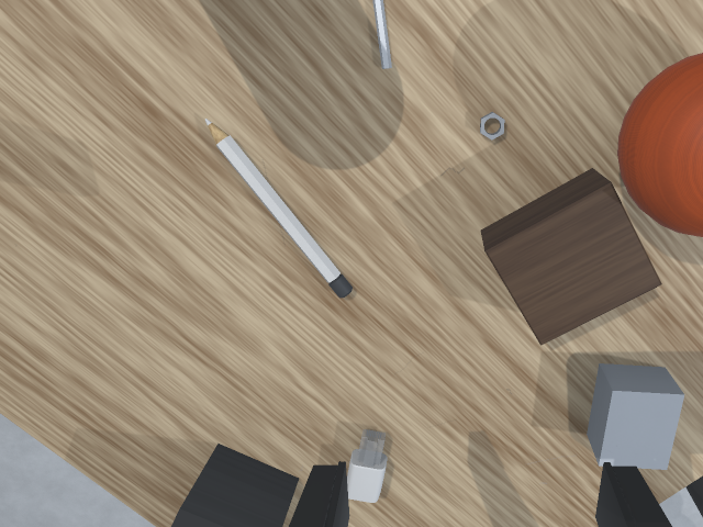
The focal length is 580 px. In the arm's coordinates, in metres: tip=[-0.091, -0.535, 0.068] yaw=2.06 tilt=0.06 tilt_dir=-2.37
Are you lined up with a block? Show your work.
Block: at (569, 256)
Where the gripper would land: (460, 288)
Gap right in the picture ≈ 0.042 m
Gap up in the picture ≈ 0.026 m
Picture right, in the arm's axes = (cos(yaw), sin(yaw)) = (cos(2.06), sin(2.06)) = (-0.470, 0.883)
Picture up, in the arm's axes = (-sin(yaw), cos(yaw)) = (-0.883, -0.470)
Move = gap right × picture right + gap up × picture up = 0.042 × (-0.470, 0.883) + 0.026 × (-0.883, -0.470) = (-0.043, 0.025) m
Target = tip + move = (-0.091, -0.535) + (-0.043, 0.025) = (-0.134, -0.510) m
Distance to move = √((-0.043)² + 0.025²) = 0.050 m
Lined up (within 0.02 m)? 0.050 ≥ 0.02, so no
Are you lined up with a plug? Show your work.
Plug: at (367, 468)
Where the gripper would land: (460, 288)
Gap right in the picture ≈ -0.044 m
Gap up in the picture ≈ -0.092 m
Picture right, in the arm's axes = (cos(yaw), sin(yaw)) = (cos(2.06), sin(2.06)) = (-0.470, 0.883)
Picture up, in the arm's axes = (-sin(yaw), cos(yaw)) = (-0.883, -0.470)
Move = gap right × picture right + gap up × picture up = -0.044 × (-0.470, 0.883) + (-0.092) × (-0.883, -0.470) = (0.102, 0.004) m
Target = tip + move = (-0.091, -0.535) + (0.102, 0.004) = (0.011, -0.531) m
Distance to move = √(0.102² + 0.004²) = 0.102 m
Lined up (within 0.02 m)? 0.102 ≥ 0.02, so no
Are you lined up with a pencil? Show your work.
Pencil: at (279, 211)
Where the gripper would land: (460, 288)
Gap right in the picture ≈ -0.079 m
Gap up in the picture ≈ 0.037 m
Picture right, in the arm's axes = (cos(yaw), sin(yaw)) = (cos(2.06), sin(2.06)) = (-0.470, 0.883)
Picture up, in the arm's axes = (-sin(yaw), cos(yaw)) = (-0.883, -0.470)
Move = gap right × picture right + gap up × picture up = -0.079 × (-0.470, 0.883) + 0.037 × (-0.883, -0.470) = (0.004, -0.087) m
Target = tip + move = (-0.091, -0.535) + (0.004, -0.087) = (-0.087, -0.622) m
Distance to move = √(0.004² + (-0.087)²) = 0.087 m
Lined up (within 0.02 m)? 0.087 ≥ 0.02, so no
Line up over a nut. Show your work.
Nut: at (493, 134)
Where the gripper would land: (460, 288)
Gap right in the picture ≈ 0.013 m
Gap up in the picture ≈ 0.070 m
Picture right, in the arm's axes = (cos(yaw), sin(yaw)) = (cos(2.06), sin(2.06)) = (-0.470, 0.883)
Picture up, in the arm's axes = (-sin(yaw), cos(yaw)) = (-0.883, -0.470)
Move = gap right × picture right + gap up × picture up = 0.013 × (-0.470, 0.883) + 0.070 × (-0.883, -0.470) = (-0.068, -0.021) m
Target = tip + move = (-0.091, -0.535) + (-0.068, -0.021) = (-0.159, -0.556) m
Distance to move = √((-0.068)² + (-0.021)²) = 0.071 m
Lined up before moving (within 0.02 m)? 0.071 ≥ 0.02, so no
